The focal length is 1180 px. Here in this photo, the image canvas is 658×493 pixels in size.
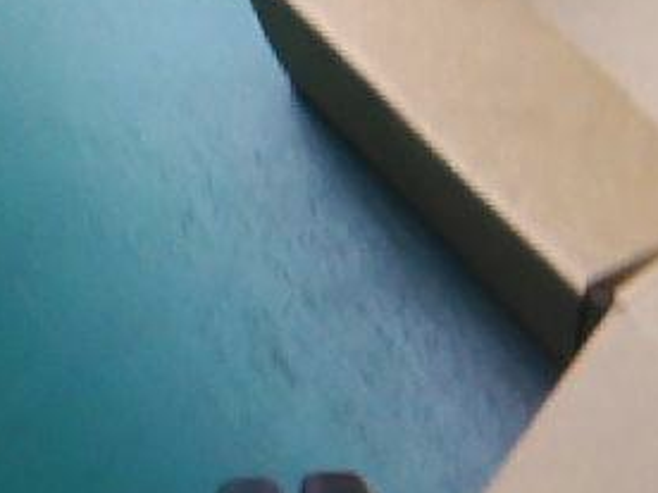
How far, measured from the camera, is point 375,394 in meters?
0.42

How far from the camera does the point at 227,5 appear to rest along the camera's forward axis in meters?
0.50

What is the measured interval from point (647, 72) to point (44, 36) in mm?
252

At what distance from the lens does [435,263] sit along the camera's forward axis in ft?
1.44

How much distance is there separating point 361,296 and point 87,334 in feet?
0.35

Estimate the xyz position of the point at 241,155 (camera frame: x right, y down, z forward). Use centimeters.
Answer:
(-3.5, -3.6, 47.1)

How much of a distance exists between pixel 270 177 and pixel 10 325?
0.12 metres

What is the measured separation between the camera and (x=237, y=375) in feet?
1.43

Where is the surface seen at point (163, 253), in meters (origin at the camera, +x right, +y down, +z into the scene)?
(-0.065, 0.003, 0.461)

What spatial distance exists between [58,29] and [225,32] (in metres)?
0.08

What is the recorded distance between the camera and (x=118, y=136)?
0.48m

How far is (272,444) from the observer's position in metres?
0.42

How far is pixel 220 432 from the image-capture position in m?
0.43

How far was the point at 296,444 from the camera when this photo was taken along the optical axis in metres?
0.42

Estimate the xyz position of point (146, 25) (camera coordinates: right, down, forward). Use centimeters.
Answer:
(-7.8, -9.5, 50.2)

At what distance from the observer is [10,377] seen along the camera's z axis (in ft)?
1.49

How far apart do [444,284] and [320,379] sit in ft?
0.19

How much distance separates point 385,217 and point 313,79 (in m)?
0.06
